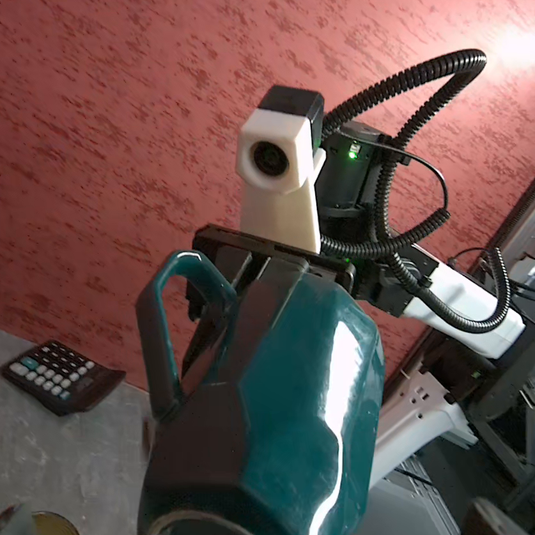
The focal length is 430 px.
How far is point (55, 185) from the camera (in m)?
0.69
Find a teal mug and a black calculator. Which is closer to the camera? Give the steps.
Teal mug: pixel (257, 476), depth ≈ 11.8 cm
Black calculator: pixel (53, 372), depth ≈ 64.7 cm
Comparison: 11.8 < 64.7
Closer to the camera: teal mug
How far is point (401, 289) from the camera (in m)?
0.35
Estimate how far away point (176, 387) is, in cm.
14.9
